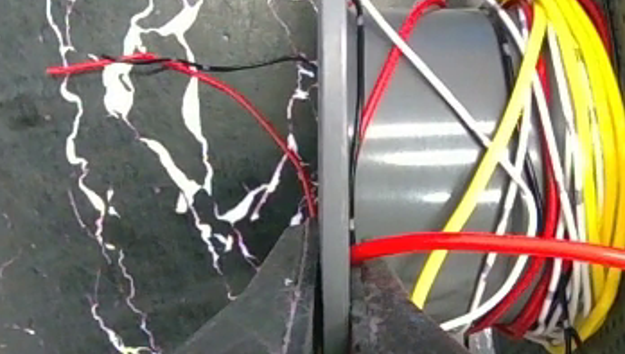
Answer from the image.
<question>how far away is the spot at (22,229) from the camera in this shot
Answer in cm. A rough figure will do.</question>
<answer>30 cm</answer>
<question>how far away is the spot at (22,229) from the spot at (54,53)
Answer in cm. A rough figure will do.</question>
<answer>7 cm</answer>
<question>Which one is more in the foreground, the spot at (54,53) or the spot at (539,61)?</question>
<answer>the spot at (539,61)</answer>
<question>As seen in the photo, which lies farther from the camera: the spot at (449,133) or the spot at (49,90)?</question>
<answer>the spot at (49,90)</answer>
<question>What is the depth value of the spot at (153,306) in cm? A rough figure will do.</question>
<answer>31 cm</answer>
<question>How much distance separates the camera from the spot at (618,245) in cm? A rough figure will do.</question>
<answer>15 cm</answer>
